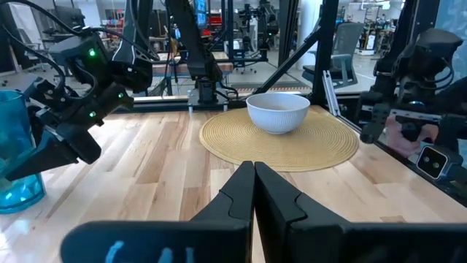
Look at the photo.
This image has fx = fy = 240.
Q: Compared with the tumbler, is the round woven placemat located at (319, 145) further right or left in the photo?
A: right
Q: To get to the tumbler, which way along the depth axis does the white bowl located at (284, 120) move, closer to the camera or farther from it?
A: closer
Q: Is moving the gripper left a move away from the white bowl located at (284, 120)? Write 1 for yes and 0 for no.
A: 1
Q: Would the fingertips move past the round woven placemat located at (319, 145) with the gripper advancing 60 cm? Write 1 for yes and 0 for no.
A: 1
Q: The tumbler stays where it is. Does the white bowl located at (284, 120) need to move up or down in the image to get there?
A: down
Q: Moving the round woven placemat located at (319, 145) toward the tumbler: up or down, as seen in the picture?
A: down
